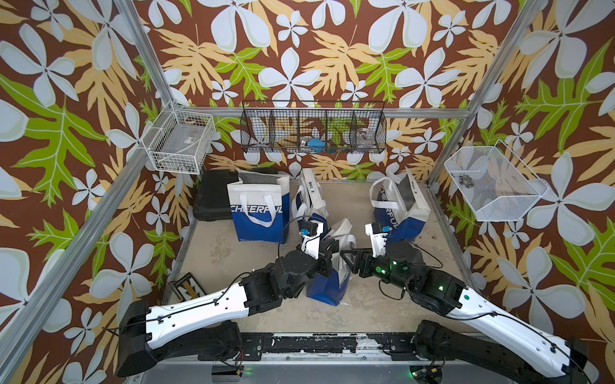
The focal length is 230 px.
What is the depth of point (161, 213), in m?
0.888
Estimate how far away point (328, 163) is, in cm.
118.1
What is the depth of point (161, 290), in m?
0.897
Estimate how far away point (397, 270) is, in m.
0.523
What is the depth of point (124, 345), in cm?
44.5
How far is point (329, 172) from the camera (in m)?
1.231
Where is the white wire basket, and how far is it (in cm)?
(179, 146), 85.8 cm
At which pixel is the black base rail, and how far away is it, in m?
(253, 346), 0.756 m
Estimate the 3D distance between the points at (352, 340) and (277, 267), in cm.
48.4
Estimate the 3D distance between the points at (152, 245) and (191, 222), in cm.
29.1
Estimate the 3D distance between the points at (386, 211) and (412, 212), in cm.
10.2
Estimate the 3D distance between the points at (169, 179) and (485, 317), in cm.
107.3
